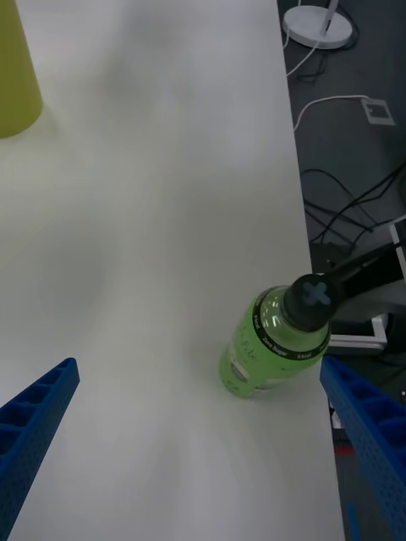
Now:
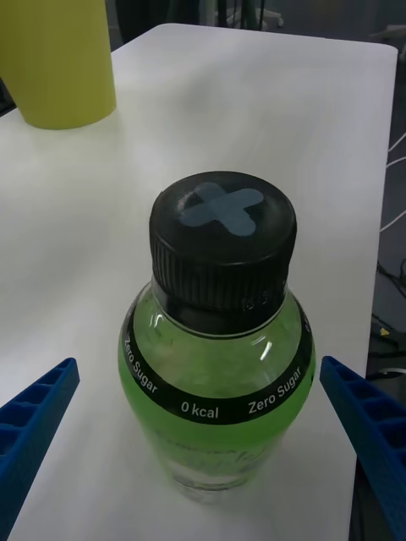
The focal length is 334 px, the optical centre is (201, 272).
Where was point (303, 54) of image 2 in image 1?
[197, 10]
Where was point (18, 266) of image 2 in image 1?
[48, 289]
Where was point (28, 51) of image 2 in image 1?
out of view
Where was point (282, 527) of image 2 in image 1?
[295, 394]
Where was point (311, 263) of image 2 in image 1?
[265, 231]
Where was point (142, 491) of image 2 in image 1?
[217, 405]
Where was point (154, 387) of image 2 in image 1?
[285, 353]
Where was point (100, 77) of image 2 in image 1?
[29, 80]
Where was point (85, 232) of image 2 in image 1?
[88, 245]
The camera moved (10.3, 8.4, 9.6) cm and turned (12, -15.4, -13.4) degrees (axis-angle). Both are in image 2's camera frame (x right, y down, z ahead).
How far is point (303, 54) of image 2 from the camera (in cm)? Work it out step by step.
In image 1: (197, 10)
Lens distortion: small
Corrected for the turn = (197, 10) rotated by (-12, 15.4, 13.4) degrees = (333, 113)
Disparity in y = 113 − 54 = 59 px
Pixels from centre = 113 − 272 = -159 px
Depth = (focal length × move down − pixels from centre × move ahead) ÷ disparity = (334 × 8.4 − (-159) × 9.6) ÷ 59 = (2805.6 − (-1526.4)) ÷ 59 = 4332 ÷ 59 = 73.4 cm
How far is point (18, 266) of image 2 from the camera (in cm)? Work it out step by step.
In image 1: (48, 289)
Lens distortion: small
Corrected for the turn = (48, 289) rotated by (-12, 15.4, 13.4) degrees = (137, 332)
Disparity in x = 137 − 18 = 119 px
Pixels from centre = 137 − 201 = -64 px
Depth = (focal length × move right − pixels from centre × move ahead) ÷ disparity = (334 × 10.3 − (-64) × 9.6) ÷ 119 = (3440.2 − (-614.4)) ÷ 119 = 4054.6 ÷ 119 = 34.1 cm
